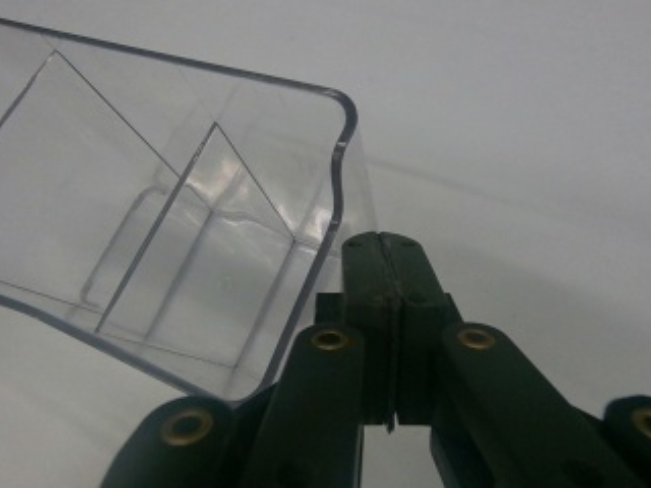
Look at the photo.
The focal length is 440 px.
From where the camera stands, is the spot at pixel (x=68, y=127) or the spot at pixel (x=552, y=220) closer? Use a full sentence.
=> Weighing the spot at pixel (x=68, y=127) against the spot at pixel (x=552, y=220) for camera distance, the nearer is the spot at pixel (x=552, y=220).
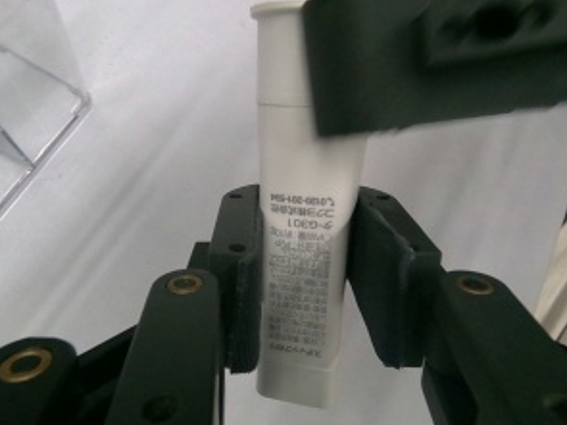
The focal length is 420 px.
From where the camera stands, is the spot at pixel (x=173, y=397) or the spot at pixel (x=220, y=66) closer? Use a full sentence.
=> Weighing the spot at pixel (x=173, y=397) against the spot at pixel (x=220, y=66) for camera distance, the nearer is the spot at pixel (x=173, y=397).
